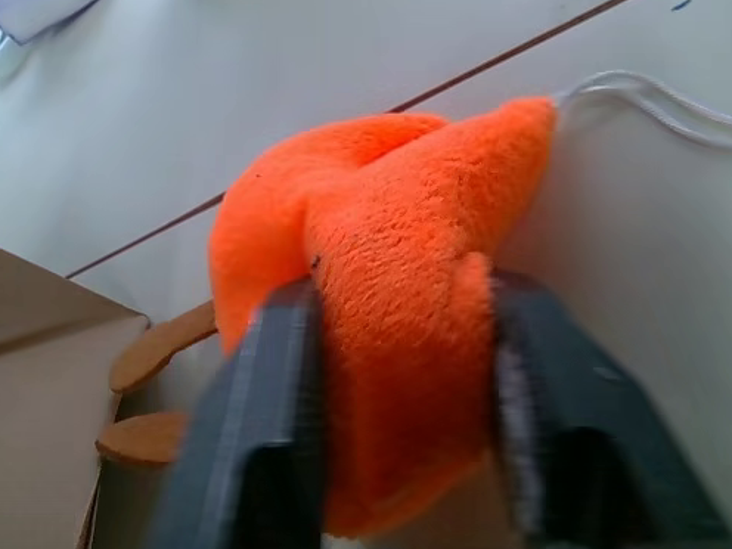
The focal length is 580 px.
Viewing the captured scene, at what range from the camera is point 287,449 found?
6.3cm

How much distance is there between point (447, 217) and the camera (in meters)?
0.087

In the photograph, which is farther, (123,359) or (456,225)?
(123,359)

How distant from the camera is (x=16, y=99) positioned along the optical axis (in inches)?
15.63

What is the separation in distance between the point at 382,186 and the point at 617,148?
4.8 cm

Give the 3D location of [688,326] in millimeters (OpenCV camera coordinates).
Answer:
(50, 8, 92)

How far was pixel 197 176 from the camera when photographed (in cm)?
20.1

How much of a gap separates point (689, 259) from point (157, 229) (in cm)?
16.9

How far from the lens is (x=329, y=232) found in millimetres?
89

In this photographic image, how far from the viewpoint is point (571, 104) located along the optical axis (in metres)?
0.119

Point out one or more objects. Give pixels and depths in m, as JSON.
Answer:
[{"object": "orange plush toy", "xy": [387, 264], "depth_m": 0.081}]

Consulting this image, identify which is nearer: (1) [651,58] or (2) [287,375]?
(2) [287,375]

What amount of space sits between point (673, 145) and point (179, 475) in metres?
0.096

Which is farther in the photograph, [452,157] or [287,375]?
[452,157]

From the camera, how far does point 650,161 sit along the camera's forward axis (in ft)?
0.343

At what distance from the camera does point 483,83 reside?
13.7 centimetres

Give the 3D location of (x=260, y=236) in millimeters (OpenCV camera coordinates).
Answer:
(-19, -7, 105)
